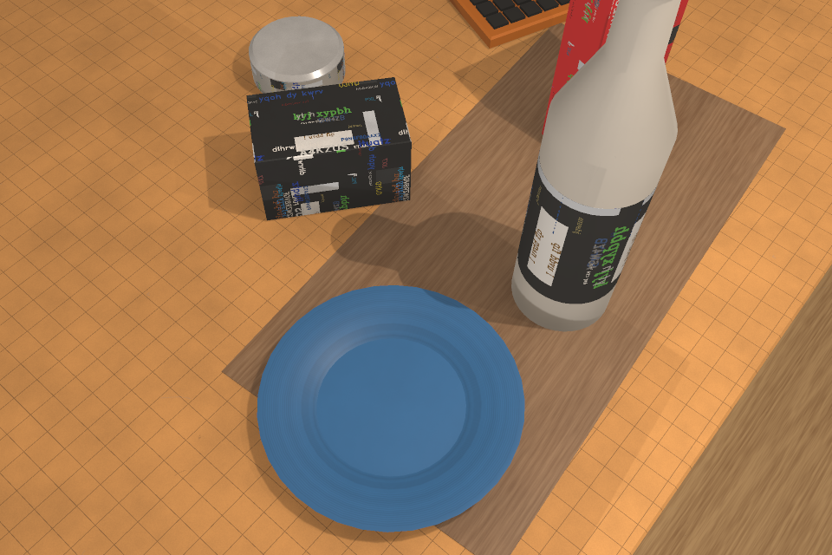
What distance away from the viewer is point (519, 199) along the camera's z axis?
69.0 centimetres

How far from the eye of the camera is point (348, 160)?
24.86 inches

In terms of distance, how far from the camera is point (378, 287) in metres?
0.62

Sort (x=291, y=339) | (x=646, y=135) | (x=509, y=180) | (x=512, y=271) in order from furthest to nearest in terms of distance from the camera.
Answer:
(x=509, y=180)
(x=512, y=271)
(x=291, y=339)
(x=646, y=135)

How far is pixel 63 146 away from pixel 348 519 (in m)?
0.42

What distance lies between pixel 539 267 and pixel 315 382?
17.8 cm

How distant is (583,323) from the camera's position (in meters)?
0.62

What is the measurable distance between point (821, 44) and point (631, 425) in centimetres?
46.5

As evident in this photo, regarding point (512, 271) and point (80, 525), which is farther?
point (512, 271)

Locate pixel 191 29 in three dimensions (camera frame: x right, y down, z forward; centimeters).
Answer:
(-21.7, -24.0, 79.8)

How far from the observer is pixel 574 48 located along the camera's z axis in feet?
2.08

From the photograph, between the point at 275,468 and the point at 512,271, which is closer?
the point at 275,468

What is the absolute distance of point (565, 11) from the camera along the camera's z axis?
802 mm

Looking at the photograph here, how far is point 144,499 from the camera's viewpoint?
54.7cm

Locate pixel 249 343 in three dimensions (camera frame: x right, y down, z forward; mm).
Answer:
(-123, 49, 611)

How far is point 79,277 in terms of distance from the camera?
64.1 centimetres

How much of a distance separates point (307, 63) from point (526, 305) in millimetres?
294
